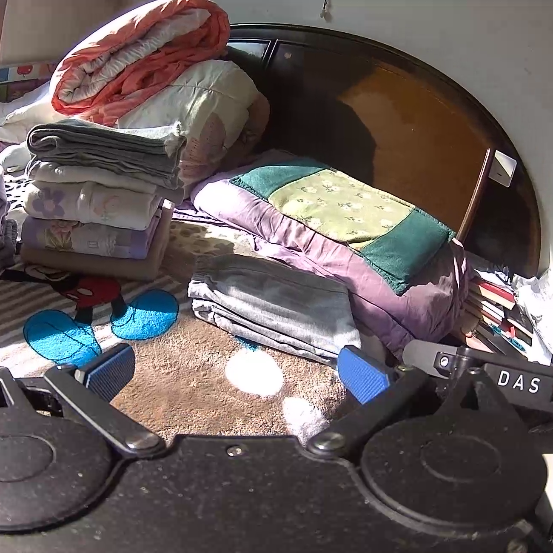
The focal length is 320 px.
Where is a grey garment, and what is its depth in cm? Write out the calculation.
Location: (272, 304)
Edges: (192, 278), (358, 332)
Apparent span = sqrt((358 - 192)**2 + (332 - 278)**2) = 175 px
Physical span ~ 24.1 cm
Distance = focal length * physical span / apparent span = 320 * 24.1 / 175 = 44.1 cm
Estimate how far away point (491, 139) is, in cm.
54.7
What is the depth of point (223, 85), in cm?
70.4
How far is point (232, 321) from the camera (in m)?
0.402
